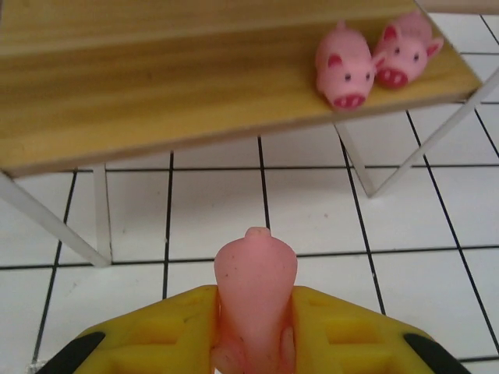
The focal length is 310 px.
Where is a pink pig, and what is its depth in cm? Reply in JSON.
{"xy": [406, 40], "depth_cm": 17.1}
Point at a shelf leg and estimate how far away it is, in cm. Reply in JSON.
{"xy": [12, 194], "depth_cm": 15.7}
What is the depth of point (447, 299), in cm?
29.5
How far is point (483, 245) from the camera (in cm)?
32.4
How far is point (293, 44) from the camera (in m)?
0.201
